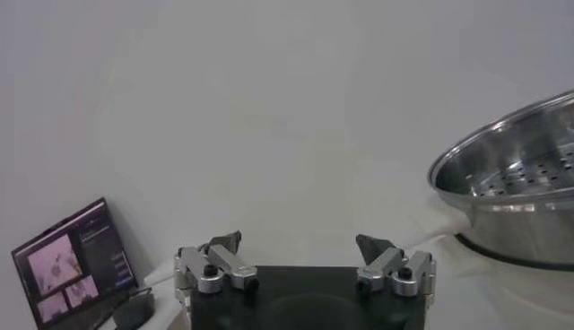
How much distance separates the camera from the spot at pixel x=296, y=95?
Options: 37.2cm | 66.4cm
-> 66.4cm
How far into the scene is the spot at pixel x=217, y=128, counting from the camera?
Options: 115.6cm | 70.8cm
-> 70.8cm
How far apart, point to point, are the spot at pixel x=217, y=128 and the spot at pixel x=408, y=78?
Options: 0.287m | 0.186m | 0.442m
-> 0.442m
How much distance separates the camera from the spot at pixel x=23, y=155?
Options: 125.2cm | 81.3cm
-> 81.3cm
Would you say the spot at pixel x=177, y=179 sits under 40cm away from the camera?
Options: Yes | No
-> No
